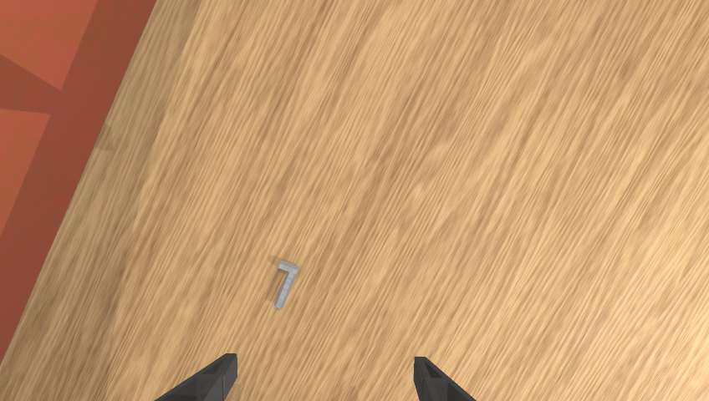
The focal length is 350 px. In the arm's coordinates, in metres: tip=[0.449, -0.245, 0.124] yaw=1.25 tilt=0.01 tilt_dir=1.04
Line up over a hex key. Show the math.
Hex key: at (286, 283)
Spot straight below the gripper: (335, 281)
Error right in the image ≈ -0.040 m
Error up in the image ≈ 0.000 m
Image right, in the arm's axes = (cos(yaw), sin(yaw)) = (cos(1.25), sin(1.25)) = (0.315, 0.949)
Image up, in the arm's axes = (-sin(yaw), cos(yaw)) = (-0.949, 0.315)
Move = error right · image right + error up · image up = -0.040 · (0.315, 0.949) + 0.000 · (-0.949, 0.315) = (-0.013, -0.038) m
Target = tip + move = (0.449, -0.245) + (-0.013, -0.038) = (0.436, -0.283) m
Distance to move = √((-0.013)² + (-0.038)²) = 0.040 m
Lined up to begin with (within 0.02 m)? 0.040 ≥ 0.02, so no
